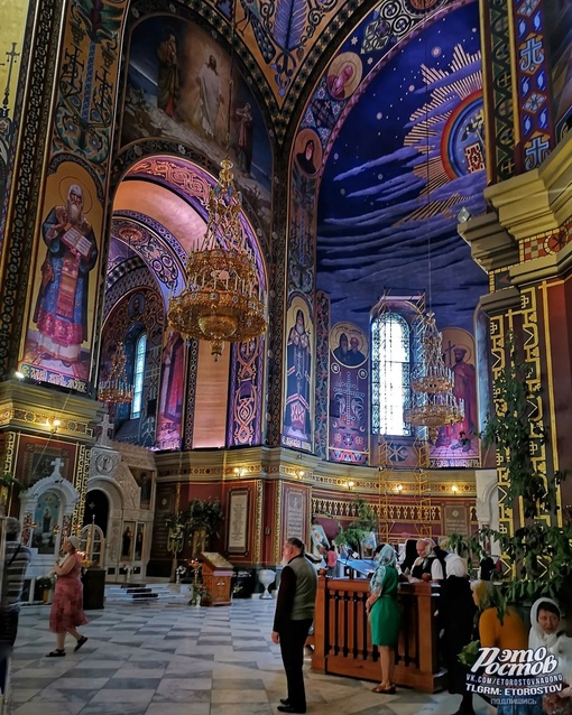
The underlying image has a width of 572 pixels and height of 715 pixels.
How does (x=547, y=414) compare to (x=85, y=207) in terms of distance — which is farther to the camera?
(x=85, y=207)

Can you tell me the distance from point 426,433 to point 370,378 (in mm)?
2547

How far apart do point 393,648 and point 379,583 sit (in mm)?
672

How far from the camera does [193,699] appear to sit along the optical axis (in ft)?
17.8

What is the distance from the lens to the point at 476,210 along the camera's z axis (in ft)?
70.4

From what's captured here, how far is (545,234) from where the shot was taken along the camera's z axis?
5758 millimetres

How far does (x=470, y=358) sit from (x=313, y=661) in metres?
15.9

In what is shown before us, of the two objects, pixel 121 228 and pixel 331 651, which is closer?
pixel 331 651

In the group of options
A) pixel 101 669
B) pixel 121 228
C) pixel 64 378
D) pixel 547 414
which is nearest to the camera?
pixel 547 414

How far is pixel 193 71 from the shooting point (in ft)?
56.6

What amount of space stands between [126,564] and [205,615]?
702cm

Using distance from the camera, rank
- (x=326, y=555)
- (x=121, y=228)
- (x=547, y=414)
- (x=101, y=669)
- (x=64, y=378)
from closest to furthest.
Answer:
(x=547, y=414) → (x=101, y=669) → (x=64, y=378) → (x=326, y=555) → (x=121, y=228)

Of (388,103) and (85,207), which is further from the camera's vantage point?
(388,103)

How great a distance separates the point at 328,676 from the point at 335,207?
17376 millimetres

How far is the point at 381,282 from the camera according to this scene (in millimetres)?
22750

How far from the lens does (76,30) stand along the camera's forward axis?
13492 millimetres

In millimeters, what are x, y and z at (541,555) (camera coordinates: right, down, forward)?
(1832, 1421, 4754)

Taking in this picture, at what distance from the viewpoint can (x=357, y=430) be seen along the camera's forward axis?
836 inches

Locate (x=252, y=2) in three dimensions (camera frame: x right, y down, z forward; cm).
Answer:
(-90, -961, 1794)

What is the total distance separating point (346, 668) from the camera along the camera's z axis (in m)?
6.64

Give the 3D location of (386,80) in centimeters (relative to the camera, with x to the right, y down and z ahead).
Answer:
(307, -849, 2027)

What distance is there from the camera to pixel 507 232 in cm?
610

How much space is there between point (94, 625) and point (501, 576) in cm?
650
